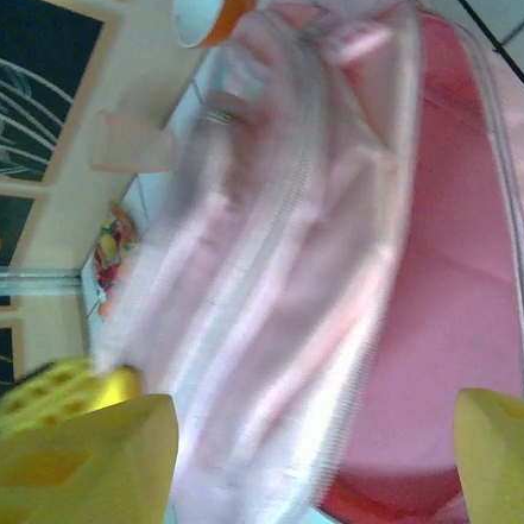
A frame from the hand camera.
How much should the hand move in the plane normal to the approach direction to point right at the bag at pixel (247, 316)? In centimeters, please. Shift 2.4 cm to the left and 4.0 cm down.
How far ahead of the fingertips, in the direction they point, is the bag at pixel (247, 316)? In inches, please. About 3.6 in along the axis.
